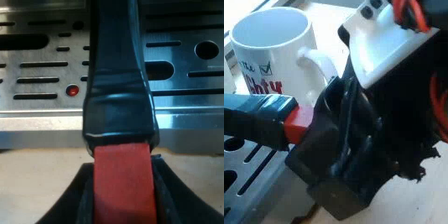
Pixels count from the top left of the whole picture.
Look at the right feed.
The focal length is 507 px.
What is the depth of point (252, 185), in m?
0.401
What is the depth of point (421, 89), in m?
0.261
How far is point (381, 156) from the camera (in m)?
0.281
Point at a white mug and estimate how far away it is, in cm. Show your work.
Location: (273, 47)
Opposite edges: (244, 78), (315, 42)
Span in pixels = sqrt((315 - 244)^2 + (78 - 42)^2) = 80 px
Real span: about 8.0 cm
Depth = focal length * real span / span in pixels = 507 * 8.0 / 80 = 50.7 cm
